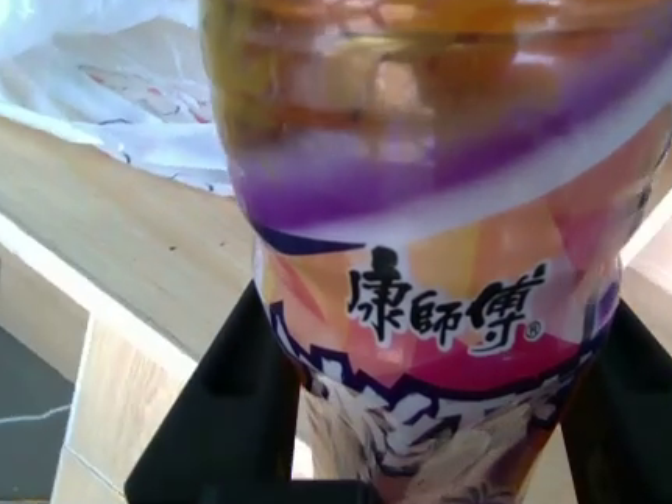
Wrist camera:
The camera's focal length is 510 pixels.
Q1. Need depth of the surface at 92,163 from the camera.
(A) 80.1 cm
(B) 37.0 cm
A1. (B)

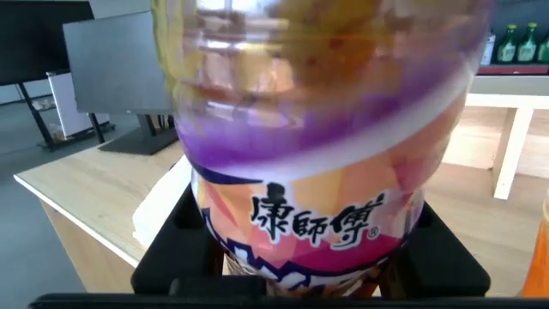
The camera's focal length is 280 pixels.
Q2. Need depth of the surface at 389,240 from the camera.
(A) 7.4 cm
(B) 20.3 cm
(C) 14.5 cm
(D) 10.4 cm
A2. (A)

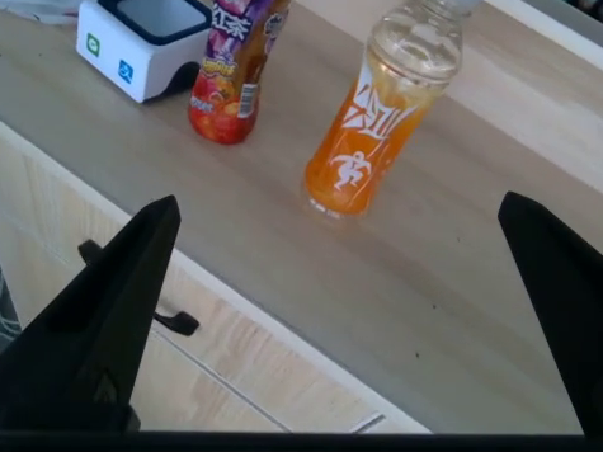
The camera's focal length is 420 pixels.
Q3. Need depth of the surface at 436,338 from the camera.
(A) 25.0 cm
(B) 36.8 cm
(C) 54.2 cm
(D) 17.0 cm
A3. (B)

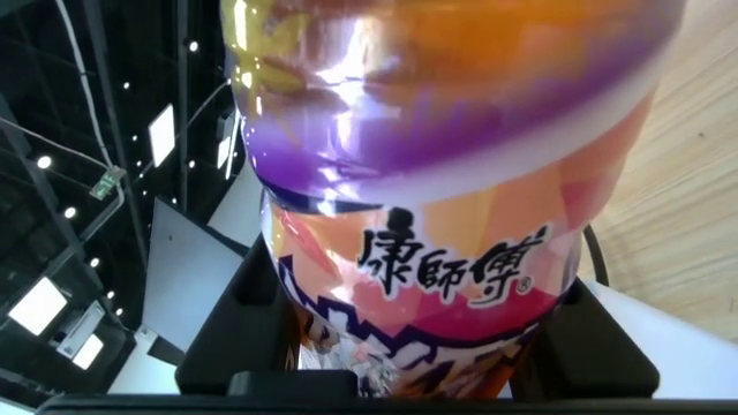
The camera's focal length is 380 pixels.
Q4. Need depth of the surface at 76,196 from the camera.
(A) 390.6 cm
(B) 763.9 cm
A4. (A)

